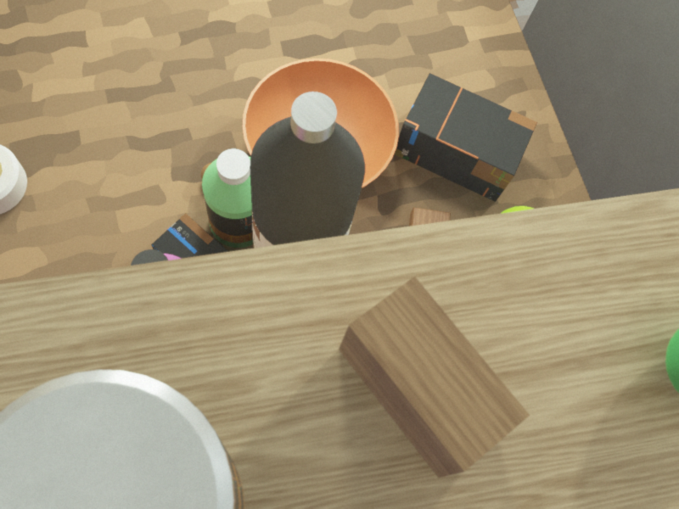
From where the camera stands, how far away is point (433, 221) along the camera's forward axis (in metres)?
0.78

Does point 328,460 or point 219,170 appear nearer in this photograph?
point 328,460

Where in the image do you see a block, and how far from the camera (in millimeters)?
[430, 379], 277 millimeters

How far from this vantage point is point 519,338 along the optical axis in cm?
33.1

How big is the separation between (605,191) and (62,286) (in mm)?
1117

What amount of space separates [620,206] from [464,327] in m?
0.10

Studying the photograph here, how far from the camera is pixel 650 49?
1066 millimetres

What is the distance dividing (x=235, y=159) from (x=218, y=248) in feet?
0.36

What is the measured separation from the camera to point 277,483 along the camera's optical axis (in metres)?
0.30

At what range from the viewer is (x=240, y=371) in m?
0.31

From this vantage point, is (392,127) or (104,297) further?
(392,127)

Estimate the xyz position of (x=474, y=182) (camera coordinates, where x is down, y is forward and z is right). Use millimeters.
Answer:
(-79, 803, 148)

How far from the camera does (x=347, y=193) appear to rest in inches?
21.23

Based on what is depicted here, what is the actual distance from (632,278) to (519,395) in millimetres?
82

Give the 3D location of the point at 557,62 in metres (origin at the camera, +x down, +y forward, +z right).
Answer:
(-0.350, 1.327, 0.397)

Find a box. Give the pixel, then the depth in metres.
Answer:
(464, 137), 0.765 metres

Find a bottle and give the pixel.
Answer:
(305, 176)

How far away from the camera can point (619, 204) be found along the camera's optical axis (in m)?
0.36

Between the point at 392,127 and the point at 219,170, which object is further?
the point at 392,127

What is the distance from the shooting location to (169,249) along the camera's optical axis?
724 mm
